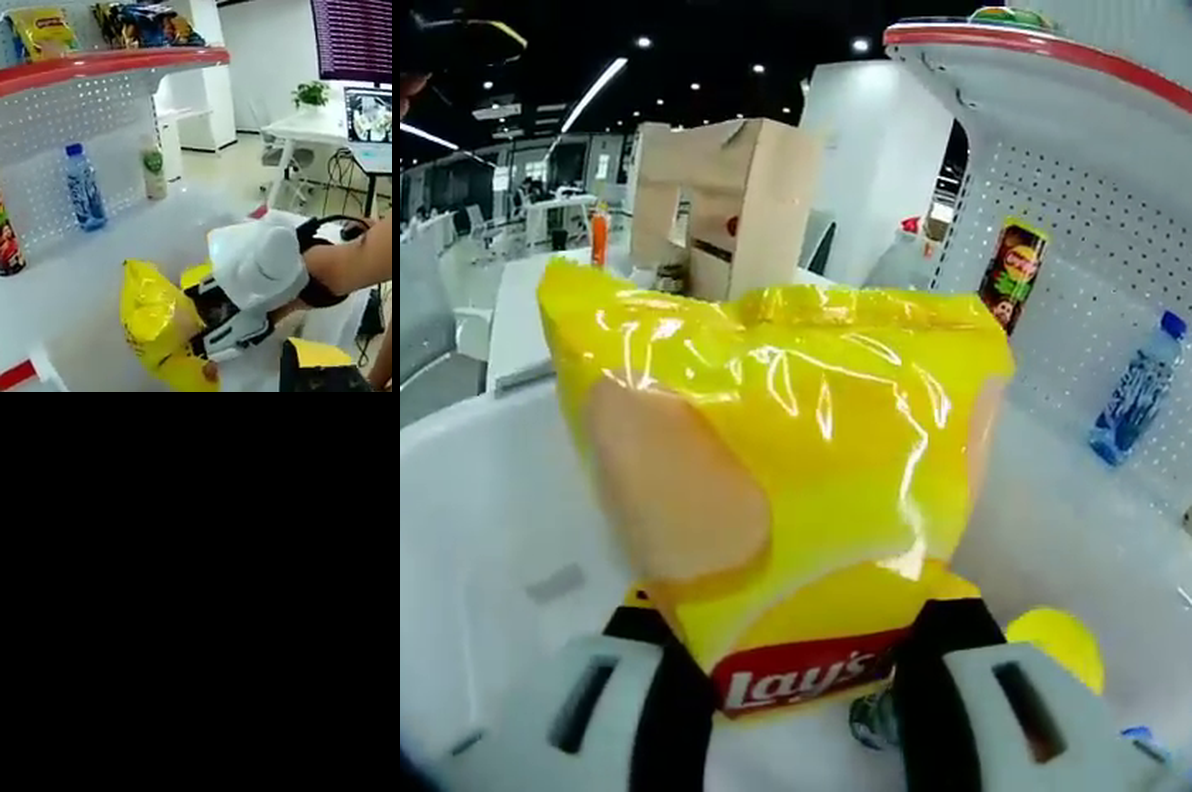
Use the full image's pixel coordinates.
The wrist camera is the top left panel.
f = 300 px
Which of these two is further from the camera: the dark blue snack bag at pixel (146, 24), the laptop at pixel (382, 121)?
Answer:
laptop
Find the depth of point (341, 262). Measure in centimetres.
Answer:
25.2
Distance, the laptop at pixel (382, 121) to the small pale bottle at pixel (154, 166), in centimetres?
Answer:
95.2
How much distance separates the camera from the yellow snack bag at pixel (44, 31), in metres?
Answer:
0.465
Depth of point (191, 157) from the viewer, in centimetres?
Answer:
459.2
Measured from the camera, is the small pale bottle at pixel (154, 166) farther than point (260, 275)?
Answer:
yes
